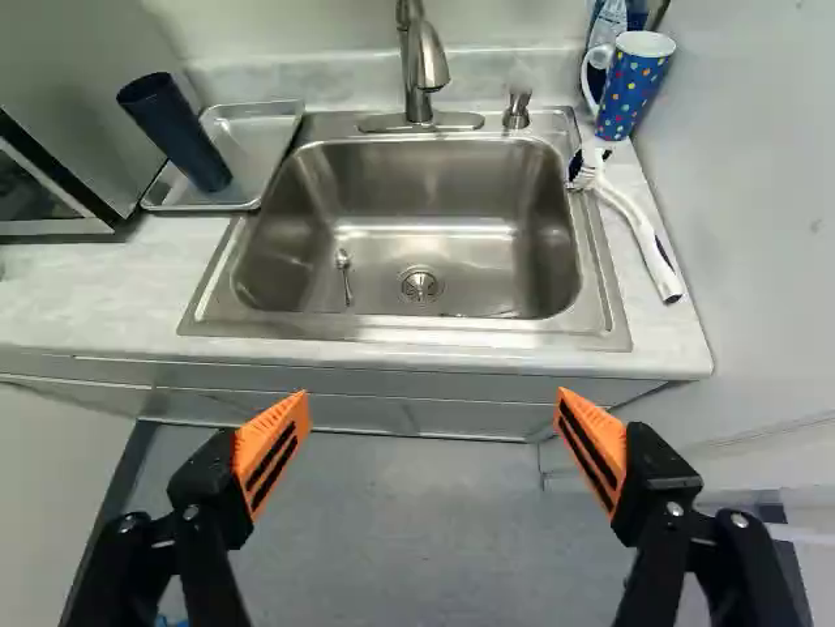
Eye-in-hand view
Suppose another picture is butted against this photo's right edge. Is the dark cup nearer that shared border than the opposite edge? No
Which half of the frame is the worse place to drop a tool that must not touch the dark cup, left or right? Left
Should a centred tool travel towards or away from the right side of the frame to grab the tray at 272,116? Away from
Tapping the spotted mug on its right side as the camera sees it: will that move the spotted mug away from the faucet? No
